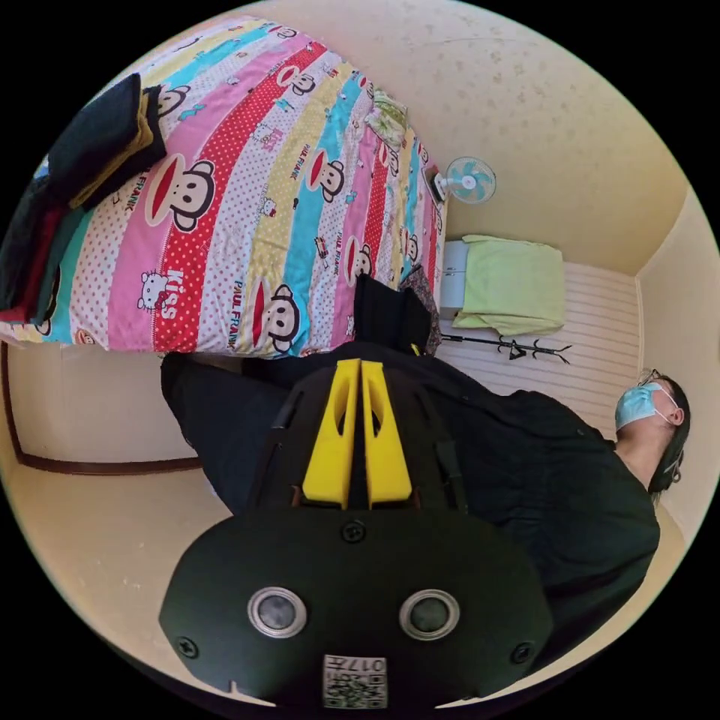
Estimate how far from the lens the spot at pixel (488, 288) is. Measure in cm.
About 191.1 centimeters
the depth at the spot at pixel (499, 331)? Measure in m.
About 2.067 meters
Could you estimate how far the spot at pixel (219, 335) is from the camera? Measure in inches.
About 16.9 inches
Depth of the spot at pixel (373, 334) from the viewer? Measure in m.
About 0.833 meters
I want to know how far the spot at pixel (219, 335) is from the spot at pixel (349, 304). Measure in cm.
About 47.3 centimeters
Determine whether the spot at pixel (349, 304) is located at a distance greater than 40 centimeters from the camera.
Yes
